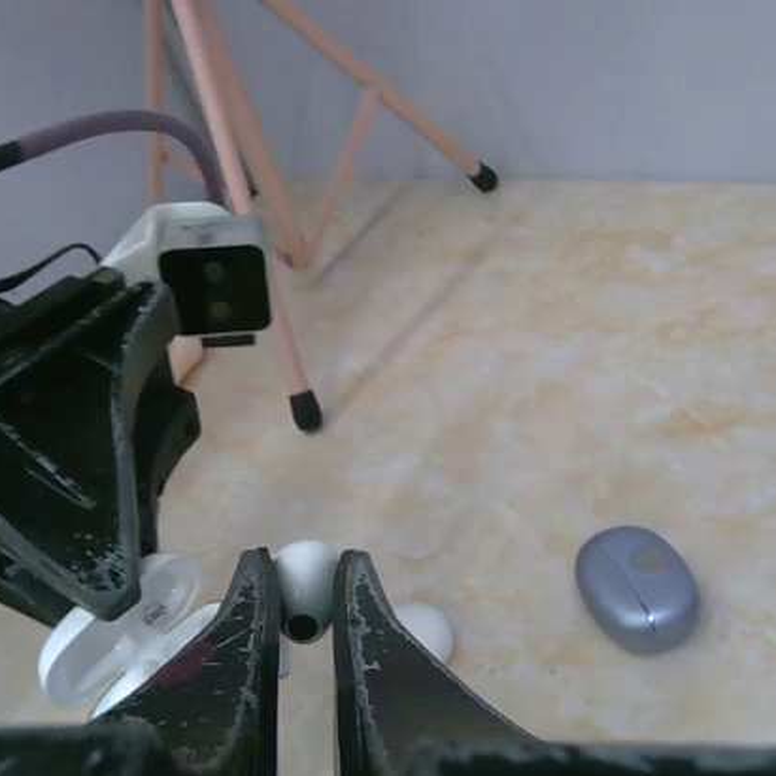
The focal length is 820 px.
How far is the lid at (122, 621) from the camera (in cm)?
21.1
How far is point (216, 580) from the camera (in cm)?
49.2
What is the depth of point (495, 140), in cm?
71.9
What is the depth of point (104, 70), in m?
0.801
